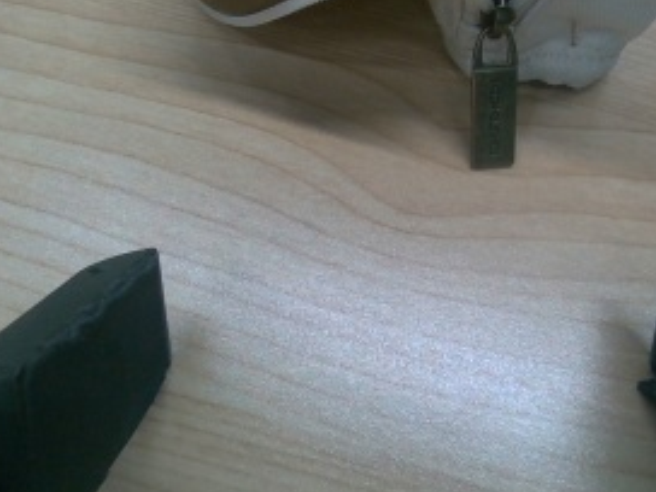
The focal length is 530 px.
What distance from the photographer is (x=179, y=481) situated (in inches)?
3.64

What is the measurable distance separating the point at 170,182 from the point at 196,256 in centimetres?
2.0

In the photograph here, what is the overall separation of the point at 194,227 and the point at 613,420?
0.296ft

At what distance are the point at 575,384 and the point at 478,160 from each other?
0.050 m

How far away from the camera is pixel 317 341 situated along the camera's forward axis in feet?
0.332

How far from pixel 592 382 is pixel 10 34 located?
16.4 centimetres

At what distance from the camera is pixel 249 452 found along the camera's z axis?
0.307 ft

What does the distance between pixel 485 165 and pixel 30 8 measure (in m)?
0.130

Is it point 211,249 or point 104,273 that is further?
point 211,249

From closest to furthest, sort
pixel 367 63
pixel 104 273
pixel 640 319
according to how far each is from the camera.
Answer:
pixel 104 273
pixel 640 319
pixel 367 63

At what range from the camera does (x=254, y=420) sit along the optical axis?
0.314 ft

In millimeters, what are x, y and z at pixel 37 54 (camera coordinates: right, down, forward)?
(-75, -50, 140)

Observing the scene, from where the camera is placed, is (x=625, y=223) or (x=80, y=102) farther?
(x=80, y=102)

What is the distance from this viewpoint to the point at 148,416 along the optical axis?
9.7 cm

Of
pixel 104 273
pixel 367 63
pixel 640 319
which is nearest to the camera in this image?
pixel 104 273

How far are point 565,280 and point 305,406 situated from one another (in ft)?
0.187

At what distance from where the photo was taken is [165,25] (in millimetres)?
142

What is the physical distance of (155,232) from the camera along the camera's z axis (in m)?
0.114

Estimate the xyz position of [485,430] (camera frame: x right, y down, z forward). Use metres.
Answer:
(0.028, 0.033, 0.092)

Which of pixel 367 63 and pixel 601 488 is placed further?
pixel 367 63

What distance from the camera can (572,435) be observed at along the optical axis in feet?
0.298

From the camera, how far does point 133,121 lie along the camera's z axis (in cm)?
12.8

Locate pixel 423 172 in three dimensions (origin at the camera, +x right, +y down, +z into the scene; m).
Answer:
(0.021, -0.016, 0.116)
